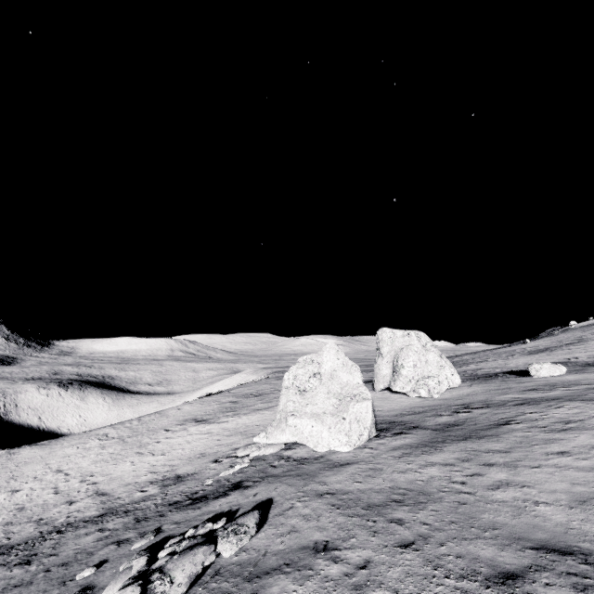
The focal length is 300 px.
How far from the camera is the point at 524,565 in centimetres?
659

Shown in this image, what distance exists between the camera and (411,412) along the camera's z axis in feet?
67.7

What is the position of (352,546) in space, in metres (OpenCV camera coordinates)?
(1.51, 6.80, 8.11)

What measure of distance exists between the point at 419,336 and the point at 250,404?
22299mm

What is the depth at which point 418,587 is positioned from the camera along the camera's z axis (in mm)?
6488

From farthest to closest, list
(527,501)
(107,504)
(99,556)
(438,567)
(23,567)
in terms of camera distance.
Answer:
1. (107,504)
2. (23,567)
3. (99,556)
4. (527,501)
5. (438,567)

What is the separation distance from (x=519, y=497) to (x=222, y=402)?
3792cm

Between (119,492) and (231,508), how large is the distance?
12519 mm

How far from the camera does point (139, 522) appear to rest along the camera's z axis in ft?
46.7

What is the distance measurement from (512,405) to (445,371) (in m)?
8.19

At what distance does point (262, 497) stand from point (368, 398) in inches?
329

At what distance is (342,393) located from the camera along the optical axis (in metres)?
19.0

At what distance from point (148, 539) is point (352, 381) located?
519 inches

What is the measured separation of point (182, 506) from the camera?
14.5 m

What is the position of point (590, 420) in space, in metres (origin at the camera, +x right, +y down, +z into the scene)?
(12.95, 5.46, 13.09)

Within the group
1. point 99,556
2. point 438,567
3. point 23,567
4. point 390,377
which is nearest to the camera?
point 438,567

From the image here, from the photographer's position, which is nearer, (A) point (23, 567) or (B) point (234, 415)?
(A) point (23, 567)

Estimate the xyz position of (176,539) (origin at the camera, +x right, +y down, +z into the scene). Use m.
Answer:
(-4.25, 8.59, 10.51)

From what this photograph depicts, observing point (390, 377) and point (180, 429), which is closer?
point (390, 377)

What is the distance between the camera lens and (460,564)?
22.6 feet

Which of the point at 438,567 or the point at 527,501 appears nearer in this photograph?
the point at 438,567

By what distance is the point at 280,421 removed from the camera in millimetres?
18094

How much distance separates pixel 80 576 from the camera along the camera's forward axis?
34.3ft
